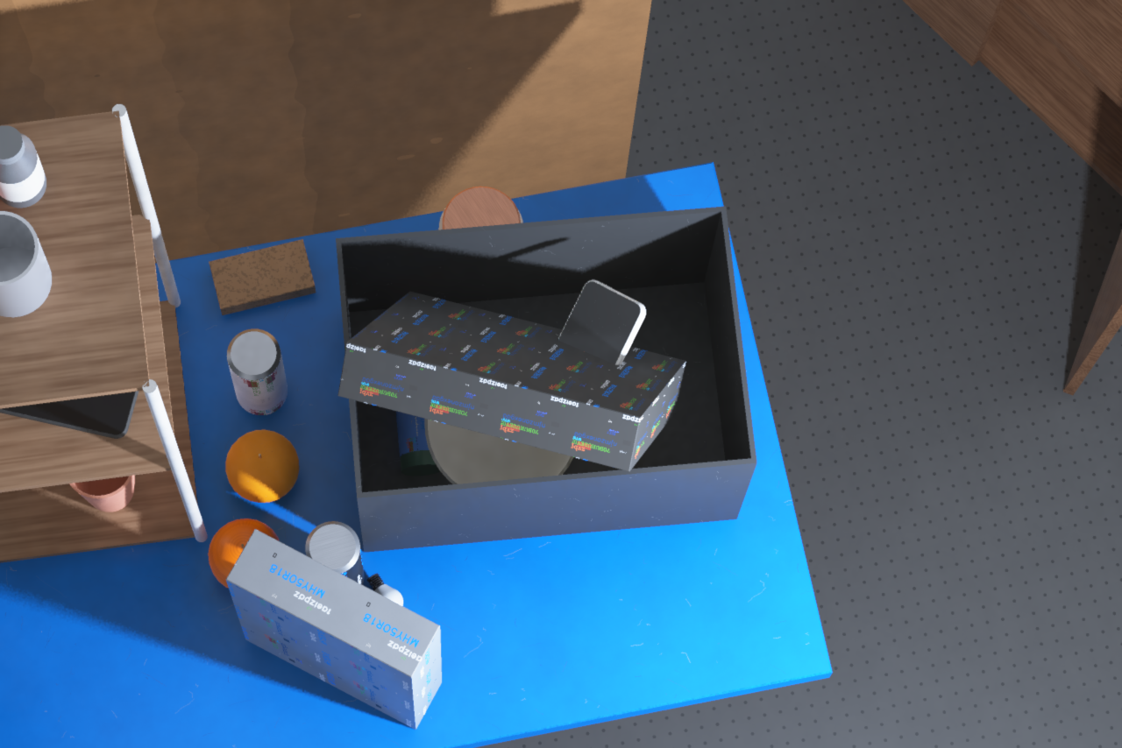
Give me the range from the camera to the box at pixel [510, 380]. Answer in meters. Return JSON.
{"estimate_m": 2.79}
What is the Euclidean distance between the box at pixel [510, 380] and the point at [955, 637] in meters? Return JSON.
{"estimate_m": 1.29}
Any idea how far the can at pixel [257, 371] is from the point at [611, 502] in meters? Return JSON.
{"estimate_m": 0.37}
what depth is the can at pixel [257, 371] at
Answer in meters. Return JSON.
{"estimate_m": 2.97}
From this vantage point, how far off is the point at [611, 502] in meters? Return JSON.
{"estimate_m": 2.96}
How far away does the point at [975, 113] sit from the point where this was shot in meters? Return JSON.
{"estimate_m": 4.12}
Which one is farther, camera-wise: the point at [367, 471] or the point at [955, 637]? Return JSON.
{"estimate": "point at [955, 637]"}
